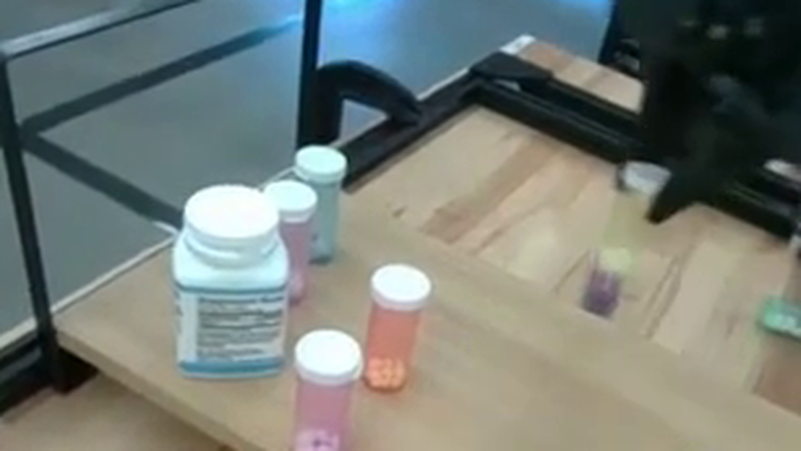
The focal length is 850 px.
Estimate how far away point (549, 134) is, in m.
0.755
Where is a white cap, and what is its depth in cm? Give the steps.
Position in the image: (324, 353)
Edge pixels: (296, 357), (361, 357)
Span in pixels = 361 − 296 = 65 px
True span ≈ 2.6 cm
Distance from the camera = focal length × true span / span in pixels = 850 × 2.6 / 65 = 34.0 cm
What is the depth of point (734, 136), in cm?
39.7
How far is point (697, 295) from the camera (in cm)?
61.5
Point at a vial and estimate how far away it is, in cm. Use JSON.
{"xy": [400, 288], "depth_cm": 38.0}
